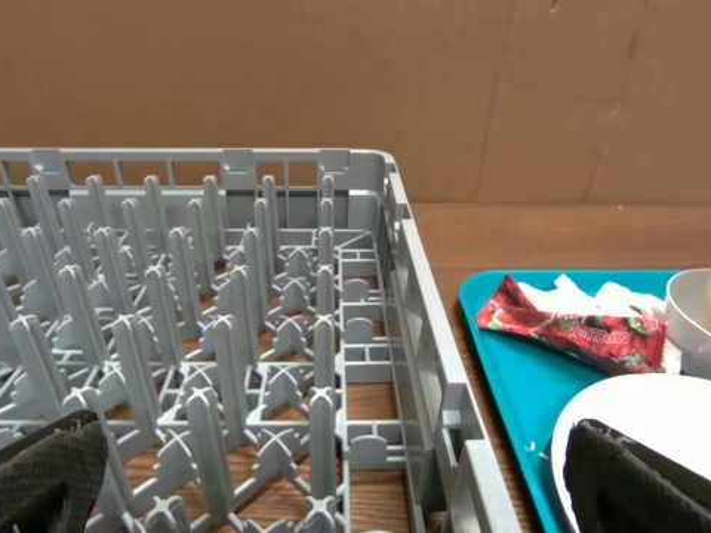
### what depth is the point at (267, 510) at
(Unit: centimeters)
24.7

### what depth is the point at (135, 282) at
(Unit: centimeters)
41.0

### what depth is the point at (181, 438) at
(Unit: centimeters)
25.3

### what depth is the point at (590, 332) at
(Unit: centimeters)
34.1

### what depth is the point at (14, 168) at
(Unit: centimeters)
48.6

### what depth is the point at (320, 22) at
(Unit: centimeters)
50.7

